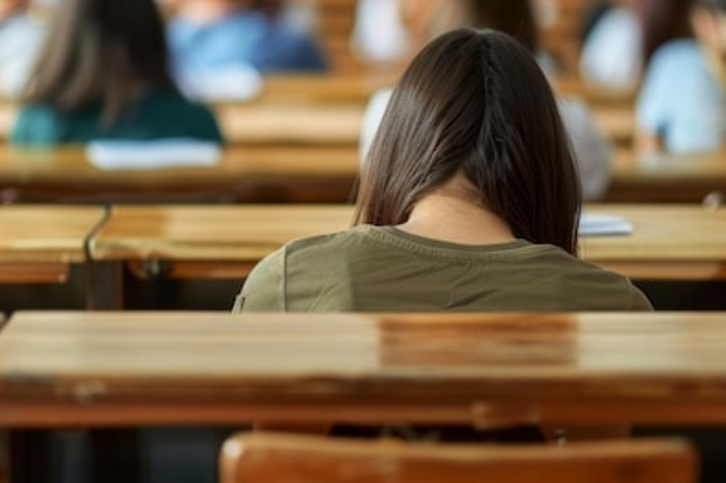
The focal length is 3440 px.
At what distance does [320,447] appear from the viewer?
3533mm

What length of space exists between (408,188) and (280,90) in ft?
20.7

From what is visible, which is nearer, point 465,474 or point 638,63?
point 465,474

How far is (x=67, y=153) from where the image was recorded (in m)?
8.00

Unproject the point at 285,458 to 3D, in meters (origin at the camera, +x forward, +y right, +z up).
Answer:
(3.55, -0.08, -0.22)

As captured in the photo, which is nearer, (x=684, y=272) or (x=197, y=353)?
(x=197, y=353)

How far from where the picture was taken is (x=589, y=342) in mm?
4209

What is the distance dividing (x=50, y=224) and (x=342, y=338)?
6.41 feet

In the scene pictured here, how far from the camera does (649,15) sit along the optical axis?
1132 cm

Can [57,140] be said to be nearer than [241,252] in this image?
No

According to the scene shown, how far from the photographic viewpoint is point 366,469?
3510 mm

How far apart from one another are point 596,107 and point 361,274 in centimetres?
643

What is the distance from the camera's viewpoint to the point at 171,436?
17.7ft

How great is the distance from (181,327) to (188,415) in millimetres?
308

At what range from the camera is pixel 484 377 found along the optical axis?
3943 mm

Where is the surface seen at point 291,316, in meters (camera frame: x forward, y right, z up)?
(4.42, -0.09, -0.10)

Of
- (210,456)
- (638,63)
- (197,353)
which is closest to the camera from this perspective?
(197,353)

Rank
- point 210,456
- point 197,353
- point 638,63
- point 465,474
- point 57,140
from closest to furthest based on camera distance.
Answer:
point 465,474 < point 197,353 < point 210,456 < point 57,140 < point 638,63

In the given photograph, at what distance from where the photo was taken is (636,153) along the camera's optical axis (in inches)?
341

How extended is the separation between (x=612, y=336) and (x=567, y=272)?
9.6 inches

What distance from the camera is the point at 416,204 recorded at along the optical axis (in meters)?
4.59

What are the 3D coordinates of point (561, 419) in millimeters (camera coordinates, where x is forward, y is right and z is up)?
(4079, 236, -212)

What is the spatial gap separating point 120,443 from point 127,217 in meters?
0.88
